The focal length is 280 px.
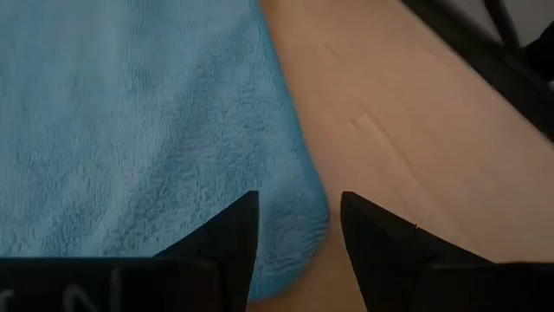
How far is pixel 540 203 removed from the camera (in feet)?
0.36

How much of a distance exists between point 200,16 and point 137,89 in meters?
0.06

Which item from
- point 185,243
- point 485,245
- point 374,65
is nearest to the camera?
point 185,243

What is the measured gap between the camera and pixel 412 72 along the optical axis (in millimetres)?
137

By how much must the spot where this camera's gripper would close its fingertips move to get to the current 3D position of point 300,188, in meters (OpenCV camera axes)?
(-0.001, -0.006, 0.012)

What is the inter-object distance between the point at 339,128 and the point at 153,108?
3.79 inches

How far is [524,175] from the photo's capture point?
0.370 ft

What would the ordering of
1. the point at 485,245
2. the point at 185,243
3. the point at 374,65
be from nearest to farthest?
the point at 185,243, the point at 485,245, the point at 374,65

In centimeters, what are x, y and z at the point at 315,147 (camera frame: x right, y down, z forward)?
(1.7, -0.5, 12.9)

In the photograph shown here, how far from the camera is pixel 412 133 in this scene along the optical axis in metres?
0.13

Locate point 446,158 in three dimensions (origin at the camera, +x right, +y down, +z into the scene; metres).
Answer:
(0.071, 0.000, 0.119)

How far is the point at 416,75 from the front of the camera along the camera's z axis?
0.14 meters

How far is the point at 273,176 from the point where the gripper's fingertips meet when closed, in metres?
0.02

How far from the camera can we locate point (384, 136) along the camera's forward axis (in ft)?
0.42

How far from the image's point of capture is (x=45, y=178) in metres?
0.14

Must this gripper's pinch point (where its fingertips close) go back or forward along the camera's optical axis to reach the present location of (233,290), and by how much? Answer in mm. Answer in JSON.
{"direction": "back", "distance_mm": 41}

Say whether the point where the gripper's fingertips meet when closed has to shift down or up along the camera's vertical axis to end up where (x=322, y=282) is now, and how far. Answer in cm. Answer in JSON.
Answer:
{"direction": "down", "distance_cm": 2.9}

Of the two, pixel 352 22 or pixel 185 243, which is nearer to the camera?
pixel 185 243

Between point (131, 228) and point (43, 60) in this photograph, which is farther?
point (43, 60)

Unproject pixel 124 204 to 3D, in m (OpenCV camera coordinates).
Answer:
(-0.071, 0.021, 0.127)

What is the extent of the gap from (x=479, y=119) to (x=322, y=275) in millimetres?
97

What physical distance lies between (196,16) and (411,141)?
0.14 m

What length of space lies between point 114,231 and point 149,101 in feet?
0.22

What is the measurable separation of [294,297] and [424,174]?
73 millimetres

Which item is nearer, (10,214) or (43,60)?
(10,214)

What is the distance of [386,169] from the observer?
0.12 meters

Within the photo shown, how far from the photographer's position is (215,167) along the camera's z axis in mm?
132
